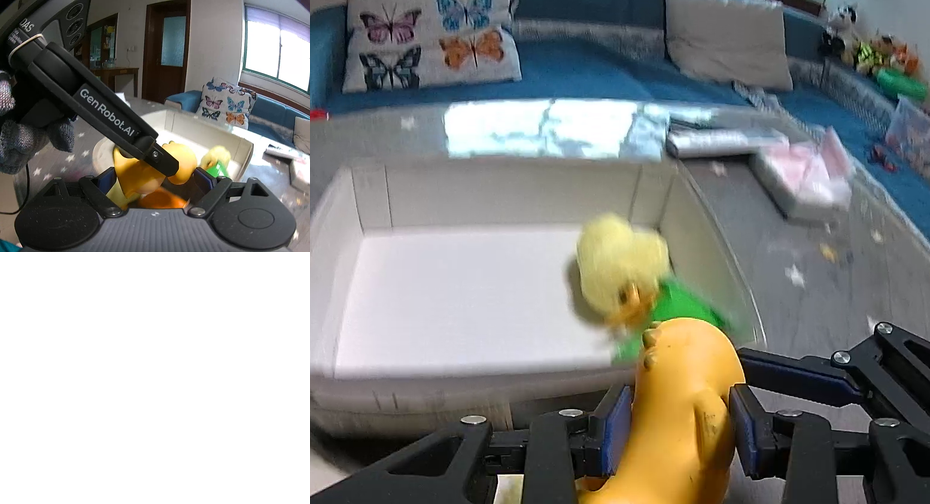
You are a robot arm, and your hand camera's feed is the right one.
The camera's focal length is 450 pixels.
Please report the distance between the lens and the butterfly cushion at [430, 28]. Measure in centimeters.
Roughly 125.2 centimetres.
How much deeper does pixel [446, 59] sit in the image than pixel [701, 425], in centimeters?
About 115.3 centimetres.
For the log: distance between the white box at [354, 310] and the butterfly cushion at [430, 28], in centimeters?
I'd say 132.4 centimetres.
